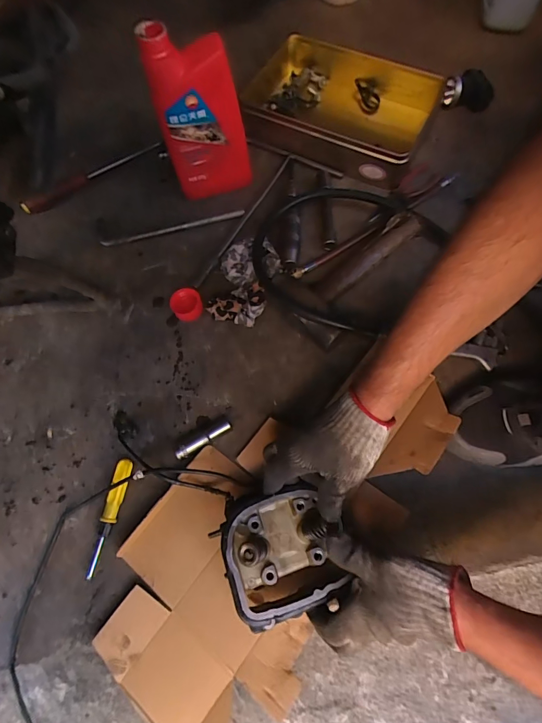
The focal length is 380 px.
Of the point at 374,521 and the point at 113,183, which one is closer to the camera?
the point at 374,521

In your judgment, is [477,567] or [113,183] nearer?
[477,567]

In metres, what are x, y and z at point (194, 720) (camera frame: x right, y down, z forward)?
(-0.077, 0.363, 0.380)

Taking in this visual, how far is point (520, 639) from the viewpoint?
0.271 meters

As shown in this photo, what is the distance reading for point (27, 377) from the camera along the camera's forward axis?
537 mm

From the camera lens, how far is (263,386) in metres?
0.516

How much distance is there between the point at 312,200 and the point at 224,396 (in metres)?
0.345

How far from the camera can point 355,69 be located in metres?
0.735

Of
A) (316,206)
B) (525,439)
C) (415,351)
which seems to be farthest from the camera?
(316,206)

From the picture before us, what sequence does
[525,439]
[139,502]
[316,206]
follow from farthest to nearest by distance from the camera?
[316,206], [139,502], [525,439]

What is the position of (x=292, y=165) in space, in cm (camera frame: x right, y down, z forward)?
(3.8, -34.9, 66.7)

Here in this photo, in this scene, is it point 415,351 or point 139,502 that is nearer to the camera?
point 415,351

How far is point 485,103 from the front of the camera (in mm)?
706

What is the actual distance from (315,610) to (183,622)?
0.504 ft

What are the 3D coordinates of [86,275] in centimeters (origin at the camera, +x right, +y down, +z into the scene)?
(-29.4, -13.7, 59.7)

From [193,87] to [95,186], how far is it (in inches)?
10.98

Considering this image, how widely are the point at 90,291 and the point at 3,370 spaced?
18.1 centimetres

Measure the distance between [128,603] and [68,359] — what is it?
0.330 metres

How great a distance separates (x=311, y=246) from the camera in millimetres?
603

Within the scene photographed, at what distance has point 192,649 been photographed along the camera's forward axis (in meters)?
0.405

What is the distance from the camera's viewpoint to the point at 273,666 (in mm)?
391

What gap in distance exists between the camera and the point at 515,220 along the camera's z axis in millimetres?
269

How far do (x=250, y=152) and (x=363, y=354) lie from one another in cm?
45.9
